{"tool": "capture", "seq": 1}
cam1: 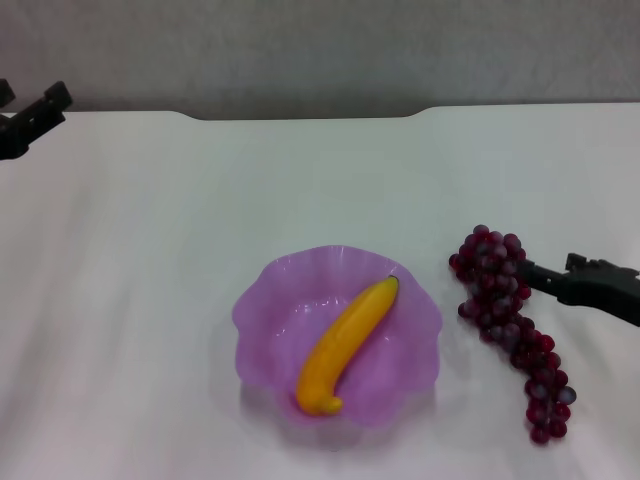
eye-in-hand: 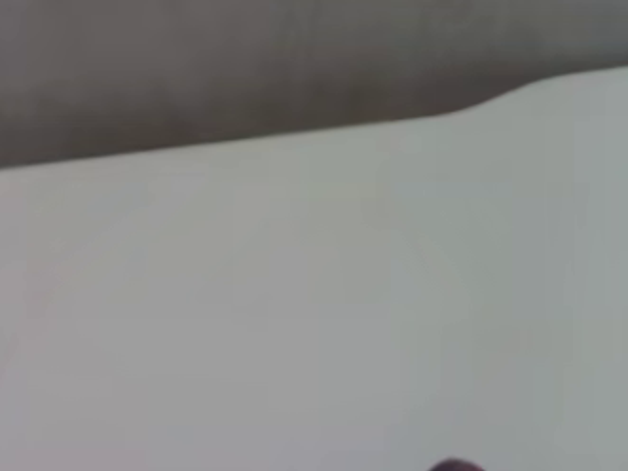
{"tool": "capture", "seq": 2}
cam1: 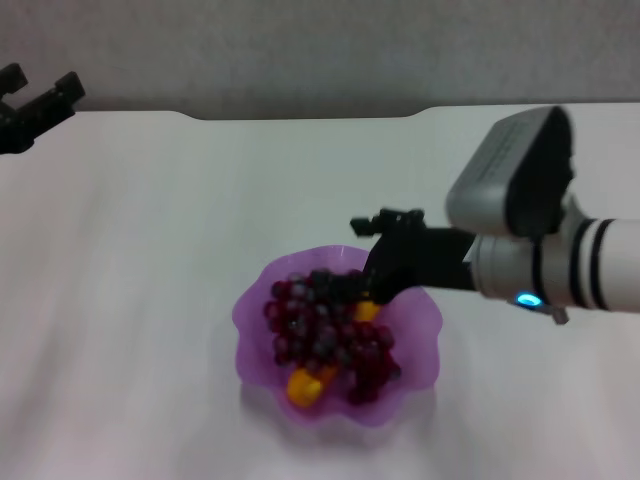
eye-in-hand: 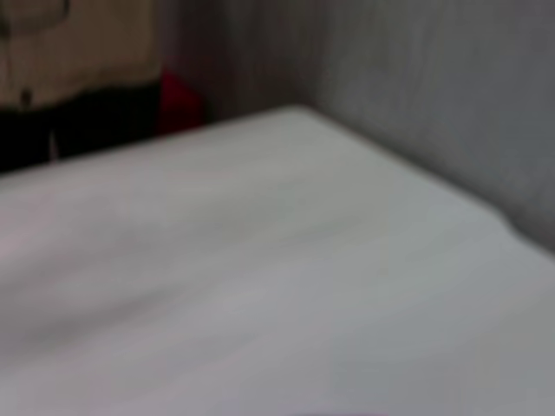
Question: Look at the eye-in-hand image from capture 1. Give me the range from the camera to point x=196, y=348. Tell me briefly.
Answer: Estimated at 451 mm.

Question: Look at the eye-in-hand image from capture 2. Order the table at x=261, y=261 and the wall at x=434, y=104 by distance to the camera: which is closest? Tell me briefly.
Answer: The table.

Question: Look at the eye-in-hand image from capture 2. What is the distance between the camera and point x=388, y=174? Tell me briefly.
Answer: Roughly 733 mm from the viewpoint.

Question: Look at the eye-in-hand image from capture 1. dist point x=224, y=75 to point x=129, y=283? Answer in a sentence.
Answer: My estimate is 157 mm.

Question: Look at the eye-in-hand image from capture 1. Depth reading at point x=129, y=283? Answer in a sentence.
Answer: I'd estimate 503 mm.

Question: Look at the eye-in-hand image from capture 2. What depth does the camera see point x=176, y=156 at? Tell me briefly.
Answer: About 750 mm from the camera.

